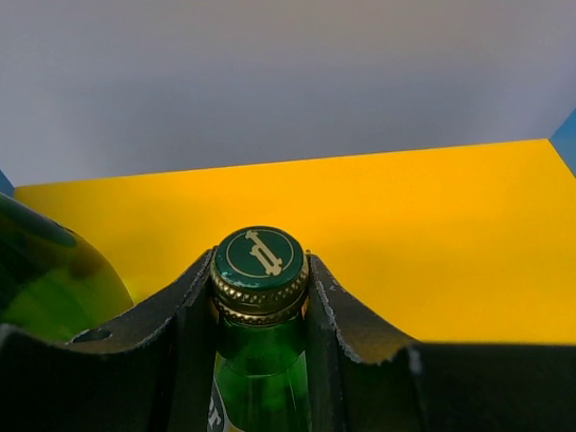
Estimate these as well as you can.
distance from camera to the surface at <281, 276> - 11 centimeters
sensor-to-surface at <389, 180> distance - 36 centimeters
the surface at <97, 0> distance from viewpoint - 32 centimeters
3D distance between the surface at <327, 191> and the surface at <212, 24> - 17 centimeters
